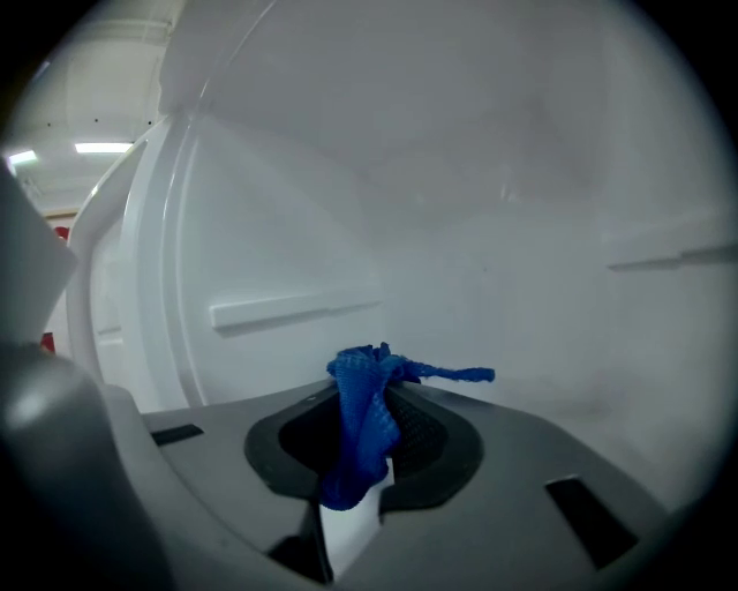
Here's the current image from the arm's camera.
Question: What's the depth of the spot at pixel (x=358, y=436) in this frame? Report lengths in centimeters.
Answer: 8.0 cm

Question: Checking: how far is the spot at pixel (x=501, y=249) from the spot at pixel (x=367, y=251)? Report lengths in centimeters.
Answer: 11.9 cm

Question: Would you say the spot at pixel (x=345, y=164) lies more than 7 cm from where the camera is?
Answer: Yes

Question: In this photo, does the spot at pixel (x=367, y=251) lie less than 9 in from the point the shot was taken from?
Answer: Yes

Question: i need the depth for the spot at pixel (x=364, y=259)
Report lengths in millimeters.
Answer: 168 mm

